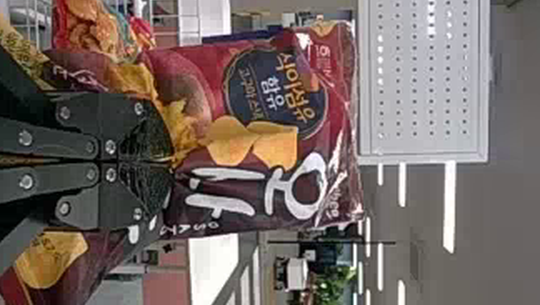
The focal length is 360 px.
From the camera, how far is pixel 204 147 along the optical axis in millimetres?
190

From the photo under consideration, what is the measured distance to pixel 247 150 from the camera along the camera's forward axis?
193 millimetres

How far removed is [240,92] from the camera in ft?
0.662

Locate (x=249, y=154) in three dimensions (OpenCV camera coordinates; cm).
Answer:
(-1.1, 0.1, 19.3)

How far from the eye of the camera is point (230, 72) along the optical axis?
0.204m

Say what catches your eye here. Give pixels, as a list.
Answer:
- dark red bag (187, 77)

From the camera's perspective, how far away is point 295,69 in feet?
0.680

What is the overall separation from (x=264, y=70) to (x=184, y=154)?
6.4cm

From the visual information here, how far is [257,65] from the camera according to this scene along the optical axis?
0.206 metres

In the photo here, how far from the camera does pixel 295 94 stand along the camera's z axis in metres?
0.204

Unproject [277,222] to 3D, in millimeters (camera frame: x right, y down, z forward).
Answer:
(5, 39, 203)

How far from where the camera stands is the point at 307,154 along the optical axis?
20.1cm

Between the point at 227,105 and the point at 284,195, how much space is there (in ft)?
0.190
